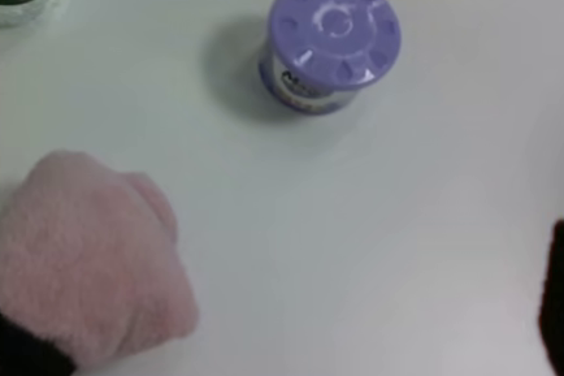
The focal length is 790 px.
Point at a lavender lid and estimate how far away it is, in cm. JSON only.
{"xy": [333, 29], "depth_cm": 43.5}
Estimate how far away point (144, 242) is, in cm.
32.9
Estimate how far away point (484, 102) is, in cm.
49.3
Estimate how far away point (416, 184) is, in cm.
45.7
